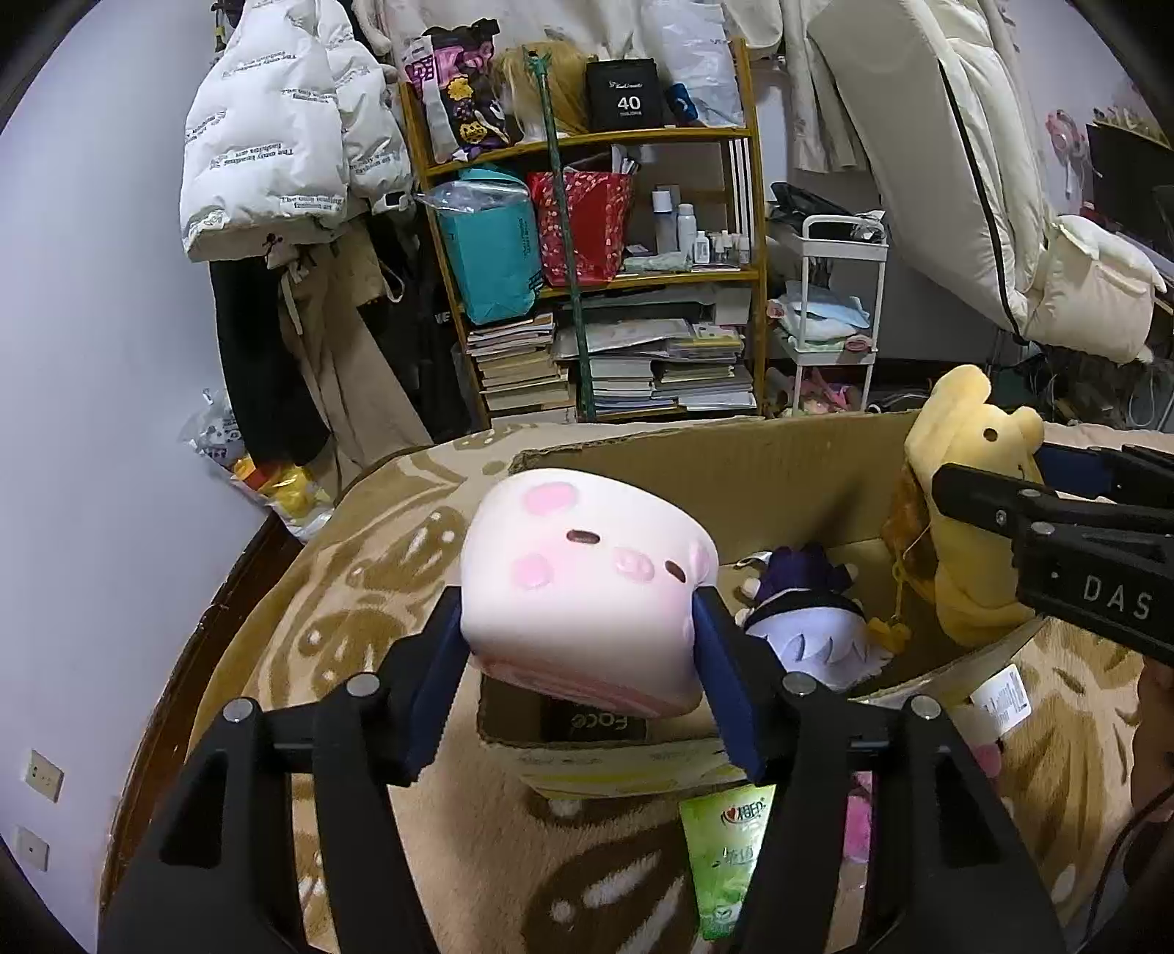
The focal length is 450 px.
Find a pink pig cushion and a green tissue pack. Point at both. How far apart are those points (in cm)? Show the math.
Pink pig cushion: pixel (580, 571), depth ≈ 9.8 cm
Green tissue pack: pixel (727, 823), depth ≈ 14.4 cm
Gap in the image plane ≈ 14.1 cm
Depth gap = 14.4 − 9.8 = 4.6 cm
Total distance = √(gap in the image plane² + depth gap²) = √(14.1² + 4.6²) = 14.8 cm
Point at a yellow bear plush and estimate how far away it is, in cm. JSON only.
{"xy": [960, 428], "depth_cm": 12.3}
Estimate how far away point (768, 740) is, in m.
0.062
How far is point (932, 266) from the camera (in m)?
0.674
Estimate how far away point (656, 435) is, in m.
0.220
